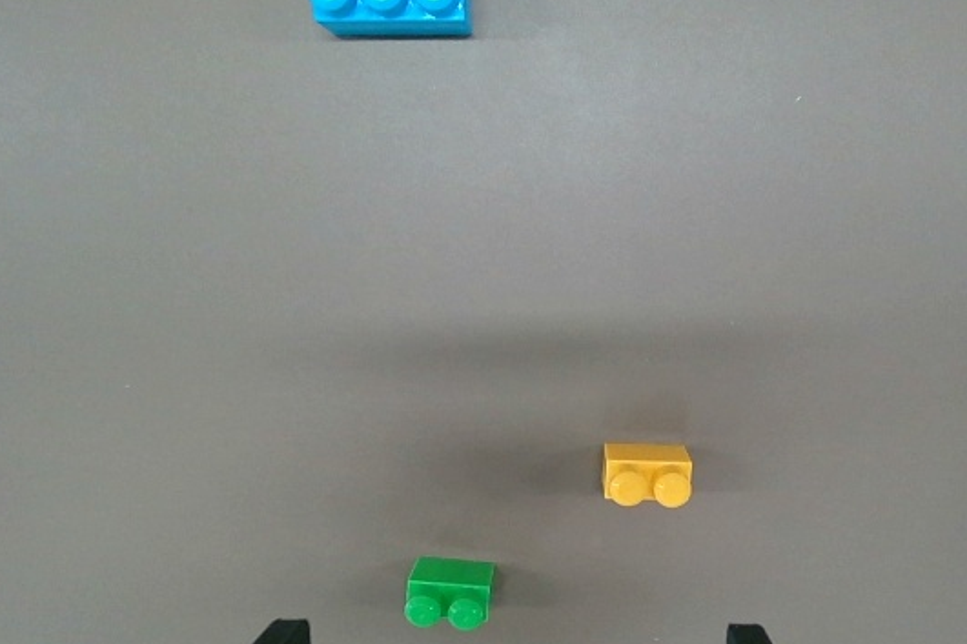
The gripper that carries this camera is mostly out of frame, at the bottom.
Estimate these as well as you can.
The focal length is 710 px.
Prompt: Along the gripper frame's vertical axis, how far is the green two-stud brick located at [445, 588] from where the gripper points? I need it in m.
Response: The gripper should go 0.133 metres down.

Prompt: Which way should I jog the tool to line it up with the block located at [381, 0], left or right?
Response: left

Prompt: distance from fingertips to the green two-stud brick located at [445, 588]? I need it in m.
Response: That's about 0.392 metres.

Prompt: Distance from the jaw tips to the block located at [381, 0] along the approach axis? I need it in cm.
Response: 28.9 centimetres forward.

